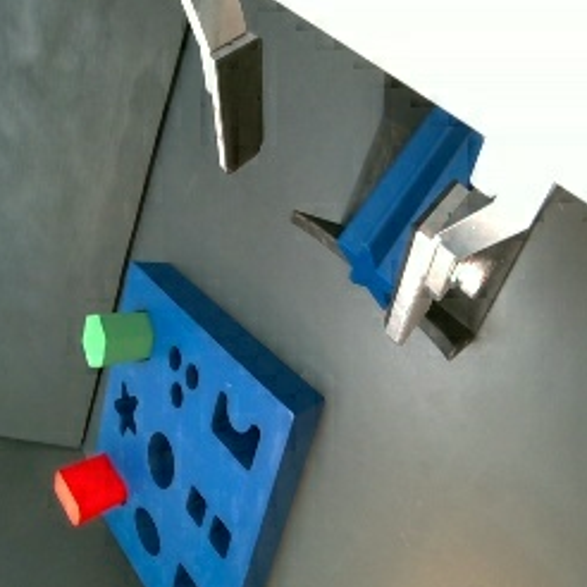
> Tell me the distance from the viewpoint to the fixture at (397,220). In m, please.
0.207 m
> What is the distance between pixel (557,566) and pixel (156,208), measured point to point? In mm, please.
446 mm
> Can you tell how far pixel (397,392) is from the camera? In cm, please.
29.0 cm
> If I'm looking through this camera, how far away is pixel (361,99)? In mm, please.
304 mm
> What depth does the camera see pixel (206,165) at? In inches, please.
15.8 in
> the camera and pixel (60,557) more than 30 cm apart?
yep
